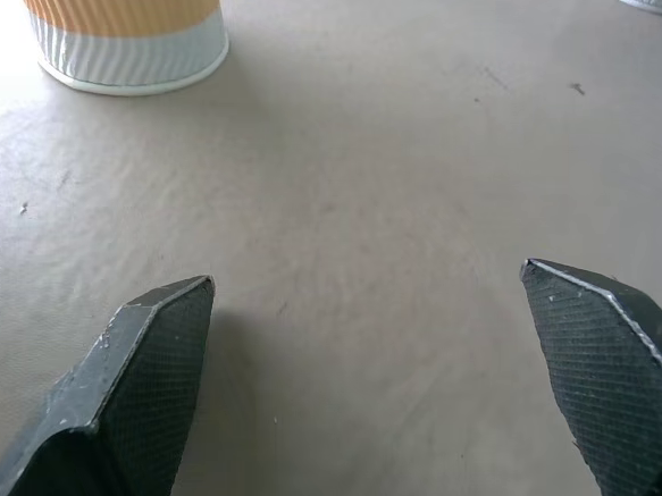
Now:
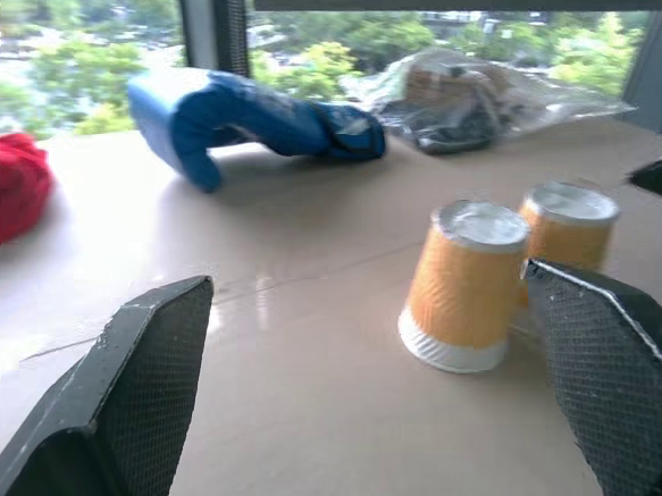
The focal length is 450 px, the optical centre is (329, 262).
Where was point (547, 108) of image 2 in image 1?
out of view
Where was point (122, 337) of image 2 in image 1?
on the gripper
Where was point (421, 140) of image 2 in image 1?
out of view
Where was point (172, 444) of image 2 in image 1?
on the gripper
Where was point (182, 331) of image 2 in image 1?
on the gripper
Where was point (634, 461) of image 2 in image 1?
on the gripper
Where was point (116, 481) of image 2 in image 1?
on the gripper
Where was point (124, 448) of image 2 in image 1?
on the gripper
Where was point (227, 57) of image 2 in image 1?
out of view
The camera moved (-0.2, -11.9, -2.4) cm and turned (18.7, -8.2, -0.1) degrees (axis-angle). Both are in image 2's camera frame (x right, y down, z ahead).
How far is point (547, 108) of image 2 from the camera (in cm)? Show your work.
In image 1: out of view, so can't triangulate
Estimated depth ≈ 62.1 cm
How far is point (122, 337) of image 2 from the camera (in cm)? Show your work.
In image 1: it moves with the camera, so can't triangulate
Estimated depth ≈ 6.9 cm
